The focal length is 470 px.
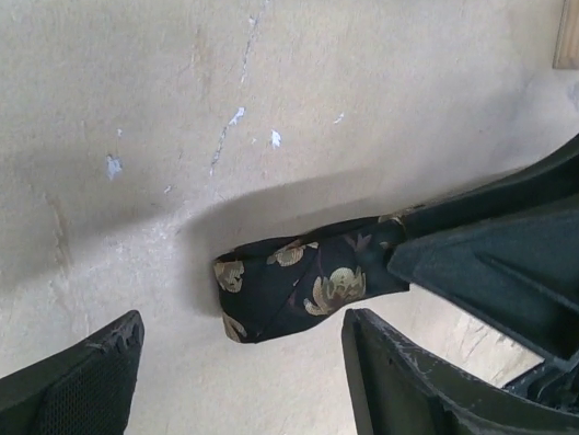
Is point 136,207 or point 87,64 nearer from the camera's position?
point 87,64

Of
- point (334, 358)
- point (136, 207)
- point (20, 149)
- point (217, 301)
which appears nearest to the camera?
point (20, 149)

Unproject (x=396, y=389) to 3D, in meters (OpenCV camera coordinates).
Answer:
(0.023, 0.038, 0.102)

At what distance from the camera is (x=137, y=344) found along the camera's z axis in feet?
0.449

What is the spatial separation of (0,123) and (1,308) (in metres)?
0.063

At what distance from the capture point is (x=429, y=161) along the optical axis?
27.3 centimetres

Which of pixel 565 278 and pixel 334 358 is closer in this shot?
pixel 565 278

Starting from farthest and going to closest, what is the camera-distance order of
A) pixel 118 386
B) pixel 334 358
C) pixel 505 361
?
pixel 505 361
pixel 334 358
pixel 118 386

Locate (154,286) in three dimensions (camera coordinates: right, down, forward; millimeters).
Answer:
(-55, 28, 190)

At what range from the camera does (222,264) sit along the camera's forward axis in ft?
0.609

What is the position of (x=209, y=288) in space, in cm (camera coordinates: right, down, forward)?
(-3.5, 3.2, 20.6)

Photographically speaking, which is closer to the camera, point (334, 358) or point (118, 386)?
point (118, 386)

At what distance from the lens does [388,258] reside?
20.1 cm

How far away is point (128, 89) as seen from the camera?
16.6 centimetres

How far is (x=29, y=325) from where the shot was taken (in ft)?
0.539

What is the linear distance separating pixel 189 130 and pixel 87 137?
1.52 inches

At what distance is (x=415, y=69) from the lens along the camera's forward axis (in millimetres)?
248

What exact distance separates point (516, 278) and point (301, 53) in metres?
0.128

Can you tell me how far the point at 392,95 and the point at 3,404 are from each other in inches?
8.52

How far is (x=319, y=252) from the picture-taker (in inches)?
7.33

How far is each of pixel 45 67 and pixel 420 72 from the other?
180mm

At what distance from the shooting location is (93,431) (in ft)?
0.336

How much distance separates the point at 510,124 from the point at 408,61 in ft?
0.359
